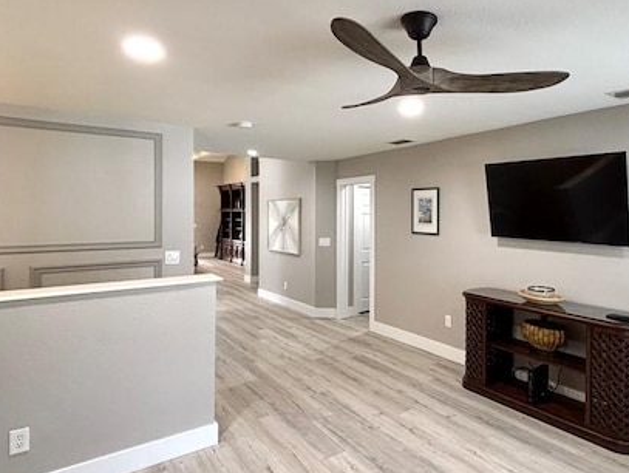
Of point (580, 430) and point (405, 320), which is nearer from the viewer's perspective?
point (580, 430)

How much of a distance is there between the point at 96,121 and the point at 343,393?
300cm

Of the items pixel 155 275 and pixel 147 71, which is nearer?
pixel 147 71

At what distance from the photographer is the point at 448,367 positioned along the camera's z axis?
412cm

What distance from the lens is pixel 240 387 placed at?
12.8 feet

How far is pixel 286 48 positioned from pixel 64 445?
7.94 ft

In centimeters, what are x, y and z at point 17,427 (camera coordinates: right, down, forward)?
(-148, 97, 248)

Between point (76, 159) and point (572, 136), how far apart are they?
3.91 m

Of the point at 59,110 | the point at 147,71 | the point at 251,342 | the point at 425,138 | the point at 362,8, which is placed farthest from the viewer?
the point at 251,342

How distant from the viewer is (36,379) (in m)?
2.51

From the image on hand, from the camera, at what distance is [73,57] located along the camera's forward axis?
2.31 meters

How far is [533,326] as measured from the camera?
3043 millimetres

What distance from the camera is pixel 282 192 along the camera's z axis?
707 cm

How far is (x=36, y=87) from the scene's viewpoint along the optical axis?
113 inches

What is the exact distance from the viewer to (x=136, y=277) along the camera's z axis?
3.87 m

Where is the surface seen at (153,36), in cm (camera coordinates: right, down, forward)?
(-69, -90, 197)

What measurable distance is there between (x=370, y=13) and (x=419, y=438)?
2.62 metres

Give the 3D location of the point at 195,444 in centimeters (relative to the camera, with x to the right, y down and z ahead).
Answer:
(-72, 132, 292)

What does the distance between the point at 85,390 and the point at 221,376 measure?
66.0 inches

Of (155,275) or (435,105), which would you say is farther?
(155,275)

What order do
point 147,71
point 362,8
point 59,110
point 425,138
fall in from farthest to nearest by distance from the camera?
point 425,138, point 59,110, point 147,71, point 362,8

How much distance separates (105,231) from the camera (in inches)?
146

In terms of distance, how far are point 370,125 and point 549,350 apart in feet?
7.64
